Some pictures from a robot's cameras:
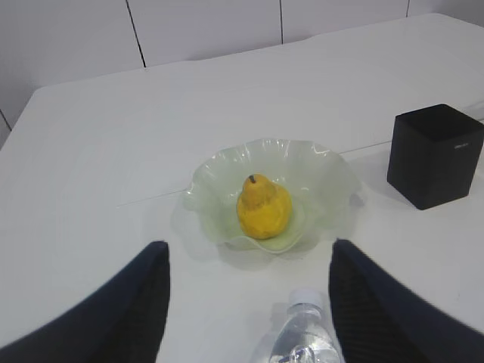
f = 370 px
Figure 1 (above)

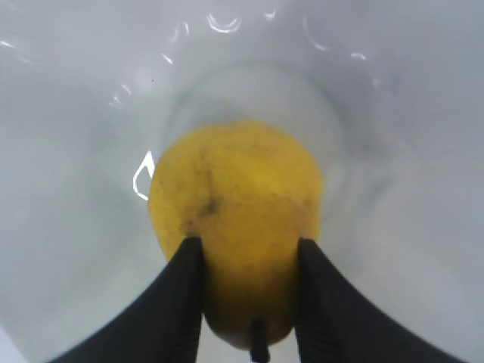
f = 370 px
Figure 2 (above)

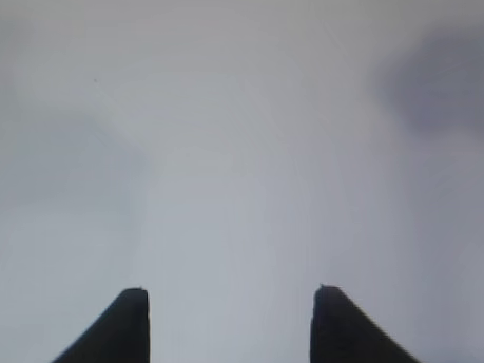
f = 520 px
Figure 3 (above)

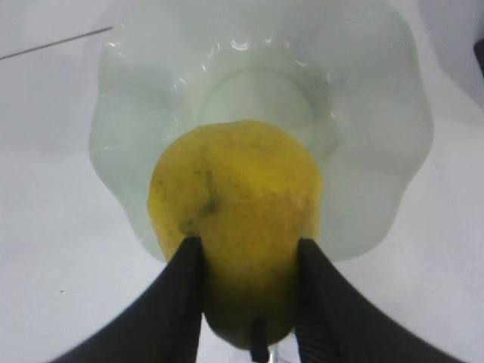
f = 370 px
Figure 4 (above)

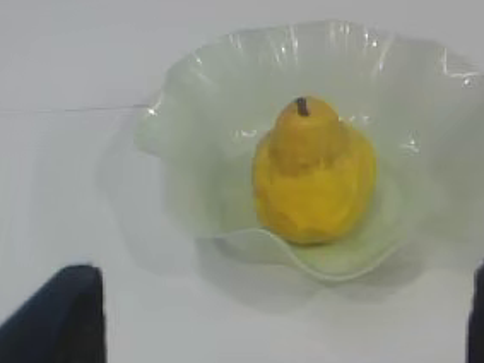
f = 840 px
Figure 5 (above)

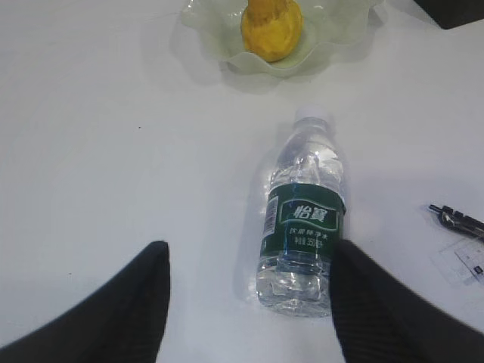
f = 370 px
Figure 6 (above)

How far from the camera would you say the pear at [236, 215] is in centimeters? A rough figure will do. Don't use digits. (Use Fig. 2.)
Eleven centimetres

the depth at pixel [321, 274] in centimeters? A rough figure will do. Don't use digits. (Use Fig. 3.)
Thirty-five centimetres

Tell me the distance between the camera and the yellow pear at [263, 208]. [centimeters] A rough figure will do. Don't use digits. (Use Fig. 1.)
Forty-three centimetres

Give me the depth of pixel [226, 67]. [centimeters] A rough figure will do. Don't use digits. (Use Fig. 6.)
Forty-four centimetres

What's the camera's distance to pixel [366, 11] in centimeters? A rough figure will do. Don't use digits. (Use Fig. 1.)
One hundred eleven centimetres

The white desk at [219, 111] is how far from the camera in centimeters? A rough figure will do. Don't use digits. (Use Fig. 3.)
Thirty-seven centimetres

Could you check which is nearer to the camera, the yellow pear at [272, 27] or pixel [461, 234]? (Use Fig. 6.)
Pixel [461, 234]

